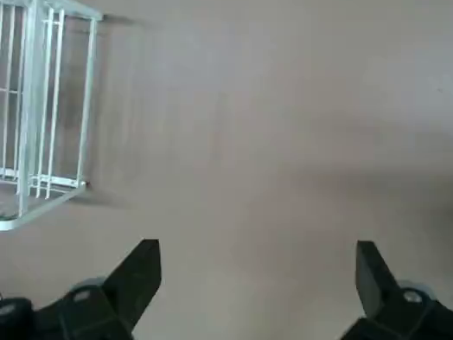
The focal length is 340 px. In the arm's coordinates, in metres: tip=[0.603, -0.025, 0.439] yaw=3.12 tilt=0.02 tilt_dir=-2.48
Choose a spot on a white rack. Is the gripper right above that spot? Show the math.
White rack: pixel (37, 36)
Going straight down, the gripper lands at: (273, 137)
Error right in the picture ≈ -0.298 m
Error up in the picture ≈ 0.148 m
Picture right, in the arm's axes = (cos(yaw), sin(yaw)) = (cos(3.12), sin(3.12)) = (-1.000, 0.022)
Picture up, in the arm's axes = (-sin(yaw), cos(yaw)) = (-0.022, -1.000)
Move = error right × picture right + error up × picture up = -0.298 × (-1.000, 0.022) + 0.148 × (-0.022, -1.000) = (0.295, -0.155) m
New position = tip + move = (0.603, -0.025) + (0.295, -0.155) = (0.898, -0.180) m
Distance to move = √(0.295² + (-0.155)²) = 0.333 m
Lined up (within 0.02 m)? 0.333 ≥ 0.02, so no
